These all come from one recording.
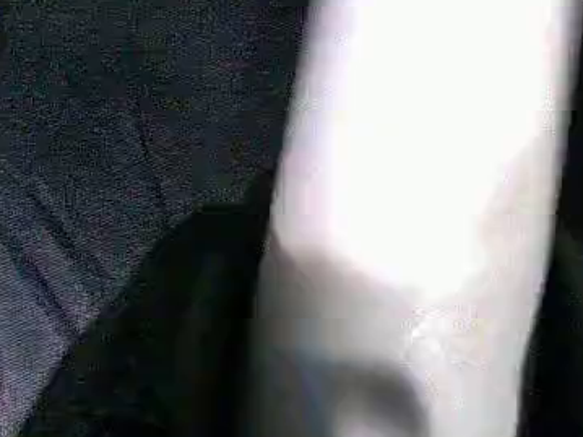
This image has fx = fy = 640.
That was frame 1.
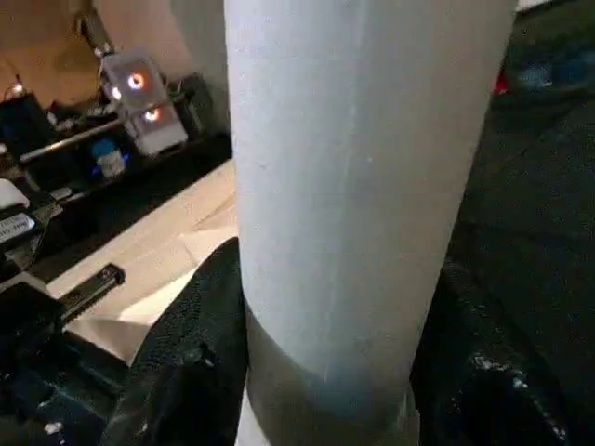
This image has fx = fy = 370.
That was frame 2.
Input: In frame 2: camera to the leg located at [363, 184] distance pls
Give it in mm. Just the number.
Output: 51
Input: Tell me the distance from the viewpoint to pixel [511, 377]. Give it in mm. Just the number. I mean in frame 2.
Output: 55
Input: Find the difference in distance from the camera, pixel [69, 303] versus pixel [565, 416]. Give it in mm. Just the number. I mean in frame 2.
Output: 158
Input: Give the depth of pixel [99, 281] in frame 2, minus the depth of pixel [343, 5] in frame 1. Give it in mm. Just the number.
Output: 145
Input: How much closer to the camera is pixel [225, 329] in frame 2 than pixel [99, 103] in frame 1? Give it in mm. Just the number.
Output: 66
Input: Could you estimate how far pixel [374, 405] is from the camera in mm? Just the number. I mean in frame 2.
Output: 73
